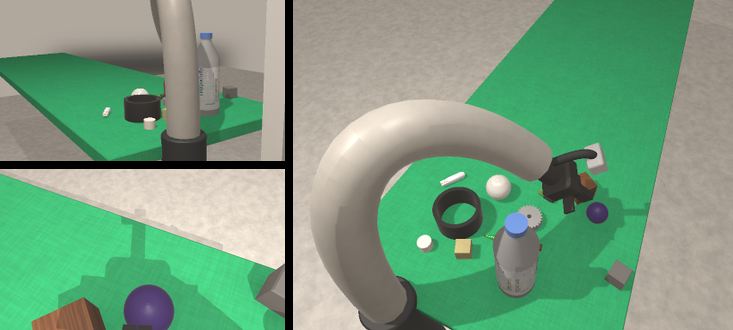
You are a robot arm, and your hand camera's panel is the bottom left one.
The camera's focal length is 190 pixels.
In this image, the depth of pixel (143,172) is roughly 62.7 in.
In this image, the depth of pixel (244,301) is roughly 6.9 in.
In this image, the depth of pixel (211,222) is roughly 50.2 in.
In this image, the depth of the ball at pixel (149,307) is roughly 5.4 in.
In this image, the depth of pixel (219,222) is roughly 50.1 in.
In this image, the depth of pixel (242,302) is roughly 6.9 in.
